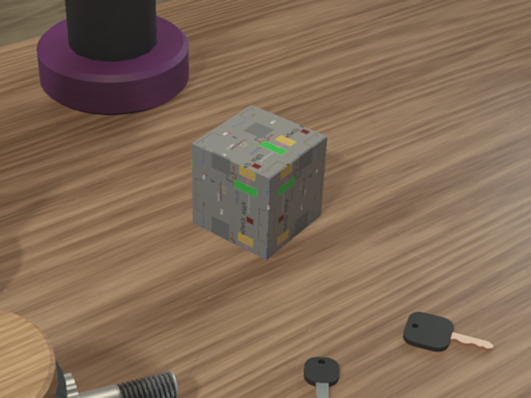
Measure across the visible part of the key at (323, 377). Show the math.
True size ≈ 1.9 cm
Edge pixels: (304, 377), (338, 377)
Size in the image = 338 − 304 = 34 px
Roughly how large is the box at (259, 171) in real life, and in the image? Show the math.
True size ≈ 8.8 cm
Edge pixels: (230, 241), (282, 117)
Size in the image = √((282 − 230)² + (241 − 117)²) = 134 px
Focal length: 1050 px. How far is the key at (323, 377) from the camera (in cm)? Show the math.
Depth = focal length × true size ÷ size in the image = 1050 × 1.9 ÷ 34 = 58.7 cm
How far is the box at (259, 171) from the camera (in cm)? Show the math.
Depth = focal length × true size ÷ size in the image = 1050 × 8.8 ÷ 134 = 69.0 cm
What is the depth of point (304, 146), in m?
0.660
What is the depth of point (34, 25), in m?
1.178
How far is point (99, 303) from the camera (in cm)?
63.0
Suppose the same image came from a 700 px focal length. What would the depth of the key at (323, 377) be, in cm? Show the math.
Depth = focal length × true size ÷ size in the image = 700 × 1.9 ÷ 34 = 39.1 cm
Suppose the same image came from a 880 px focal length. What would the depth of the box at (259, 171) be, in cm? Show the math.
Depth = focal length × true size ÷ size in the image = 880 × 8.8 ÷ 134 = 57.8 cm
